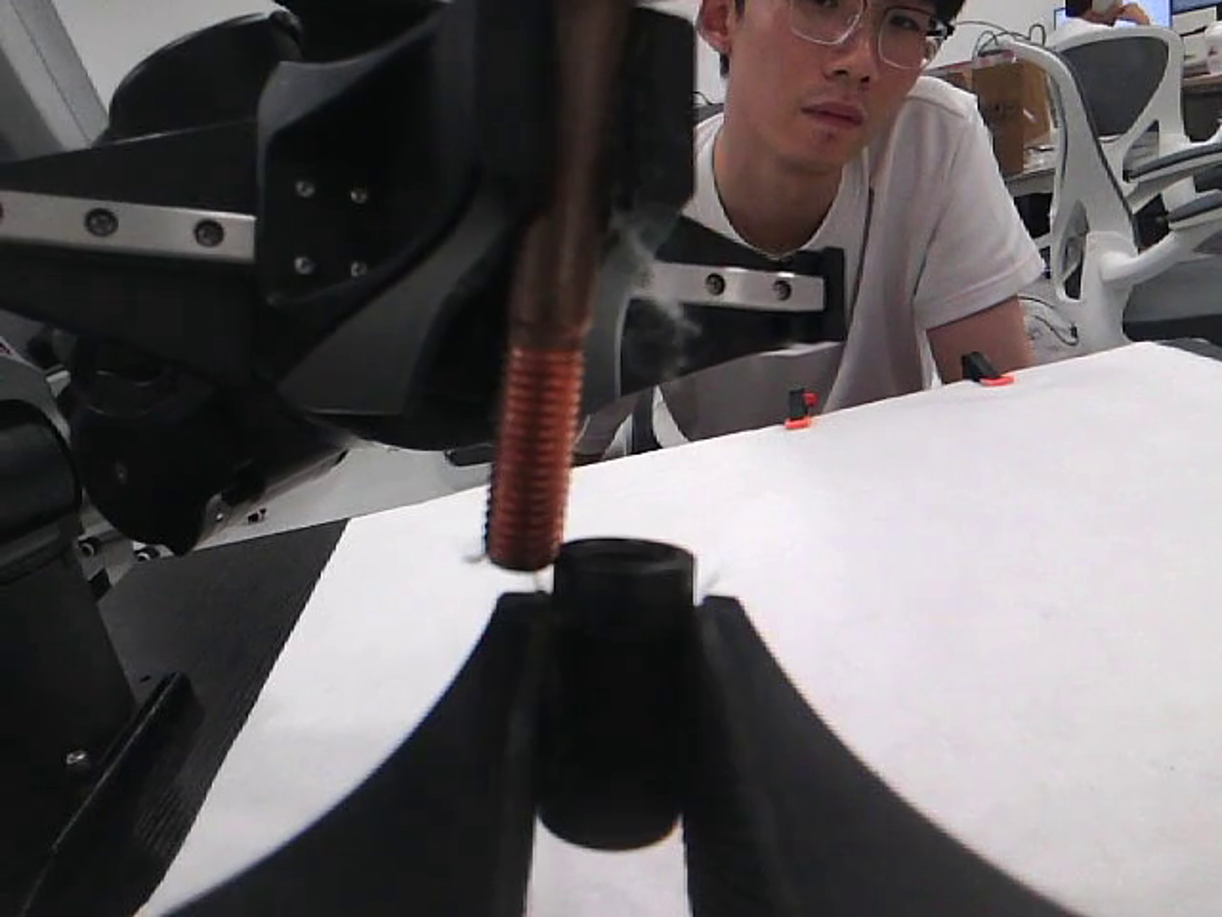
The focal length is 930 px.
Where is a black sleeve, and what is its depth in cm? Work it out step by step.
Position in the image: (613, 686)
Endpoints: (606, 851), (633, 539)
Span in pixels = sqrt((633 - 606)**2 + (851 - 539)**2) = 313 px
Physical span ~ 3.4 cm
Distance from the camera = focal length * physical span / span in pixels = 930 * 3.4 / 313 = 10.1 cm
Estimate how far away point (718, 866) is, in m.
0.08
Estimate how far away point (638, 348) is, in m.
0.18
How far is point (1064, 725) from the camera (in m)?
0.31
